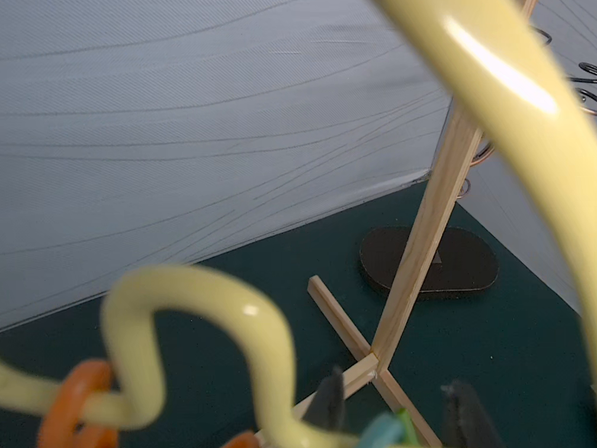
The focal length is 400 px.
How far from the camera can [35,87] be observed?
39.7 centimetres

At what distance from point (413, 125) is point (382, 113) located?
0.085 m

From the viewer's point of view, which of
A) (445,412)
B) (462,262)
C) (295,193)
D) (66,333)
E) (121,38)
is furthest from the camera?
(295,193)

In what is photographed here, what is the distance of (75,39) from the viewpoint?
0.382m

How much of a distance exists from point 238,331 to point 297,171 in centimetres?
52.4

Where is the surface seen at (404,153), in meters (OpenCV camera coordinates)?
(0.191, -0.119, 0.691)

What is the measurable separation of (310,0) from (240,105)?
5.47 inches

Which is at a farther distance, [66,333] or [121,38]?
[66,333]

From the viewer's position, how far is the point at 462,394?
0.302 ft

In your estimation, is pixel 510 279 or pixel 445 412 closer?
pixel 445 412

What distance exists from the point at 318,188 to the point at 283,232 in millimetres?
83

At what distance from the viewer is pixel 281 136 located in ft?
1.795

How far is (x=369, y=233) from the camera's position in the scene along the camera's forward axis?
24.84 inches

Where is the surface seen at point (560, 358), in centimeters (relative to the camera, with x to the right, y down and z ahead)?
(34.9, 17.3, 48.6)

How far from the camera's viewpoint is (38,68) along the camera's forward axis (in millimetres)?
388

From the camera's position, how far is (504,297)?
55.0 centimetres

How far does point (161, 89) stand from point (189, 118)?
4.3 centimetres

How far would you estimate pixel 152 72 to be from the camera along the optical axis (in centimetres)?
42.7

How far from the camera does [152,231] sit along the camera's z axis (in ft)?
1.800

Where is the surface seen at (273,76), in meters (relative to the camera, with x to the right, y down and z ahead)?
(-0.026, -0.166, 0.483)

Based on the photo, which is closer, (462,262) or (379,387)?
(379,387)

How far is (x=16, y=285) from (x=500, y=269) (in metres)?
0.604

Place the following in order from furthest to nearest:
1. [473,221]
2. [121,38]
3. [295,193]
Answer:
[473,221], [295,193], [121,38]
